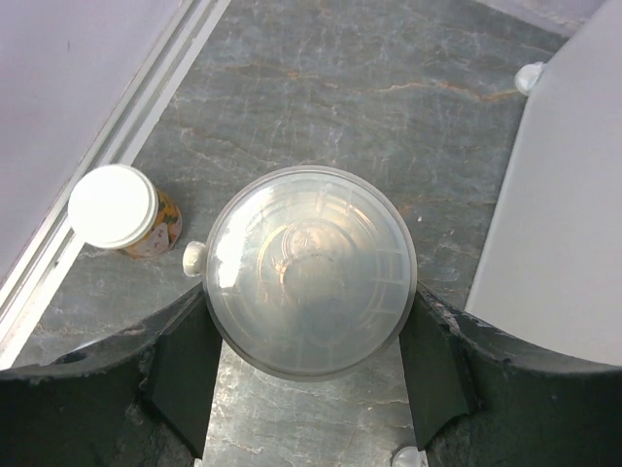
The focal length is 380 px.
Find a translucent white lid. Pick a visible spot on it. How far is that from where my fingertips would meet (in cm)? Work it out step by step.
Where the fingertips would meet: pixel (310, 281), depth ≈ 14.9 cm
Translucent white lid: pixel (311, 269), depth ≈ 11.6 cm
Forward = object depth - fingertip depth = 11.6 - 14.9 = -3.3 cm
Right of the fingertips ≈ 0.1 cm
Down from the fingertips ≈ -0.8 cm
Straight-line distance = √(forward² + right² + down²) = √((-3.3)² + 0.1² + (-0.8)²) = 3.4 cm
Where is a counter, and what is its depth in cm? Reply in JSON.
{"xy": [569, 196], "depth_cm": 25.1}
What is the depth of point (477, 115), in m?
0.39
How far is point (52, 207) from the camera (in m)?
0.41
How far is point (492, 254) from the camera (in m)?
0.34
